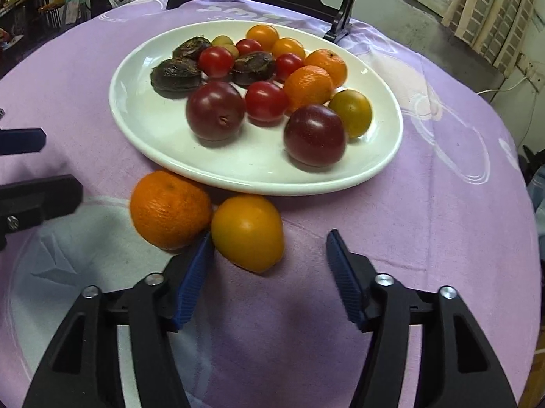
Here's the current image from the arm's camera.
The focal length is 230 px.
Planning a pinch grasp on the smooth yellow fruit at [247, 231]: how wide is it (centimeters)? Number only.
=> 3.6
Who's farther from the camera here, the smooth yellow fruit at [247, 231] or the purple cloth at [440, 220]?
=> purple cloth
